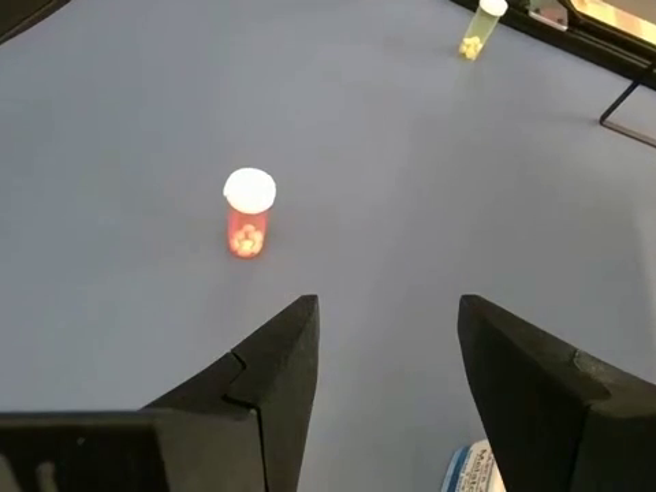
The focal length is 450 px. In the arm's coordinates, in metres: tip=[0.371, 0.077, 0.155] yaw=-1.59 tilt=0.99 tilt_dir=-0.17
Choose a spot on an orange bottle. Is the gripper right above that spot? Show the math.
Orange bottle: at (249, 186)
Going straight down, the gripper lands at: (306, 447)
Offset right in the picture ≈ -0.049 m
Offset up in the picture ≈ 0.118 m
Picture right, in the arm's axes = (cos(yaw), sin(yaw)) = (cos(-1.59), sin(-1.59)) = (-0.019, -1.000)
Picture up, in the arm's axes = (-sin(yaw), cos(yaw)) = (1.000, -0.019)
Move = offset right × picture right + offset up × picture up = -0.049 × (-0.019, -1.000) + 0.118 × (1.000, -0.019) = (0.119, 0.047) m
Goal = tip + move = (0.371, 0.077) + (0.119, 0.047) = (0.490, 0.124) m
Distance to move = √(0.119² + 0.047²) = 0.128 m
Lined up (within 0.02 m)? 0.128 ≥ 0.02, so no
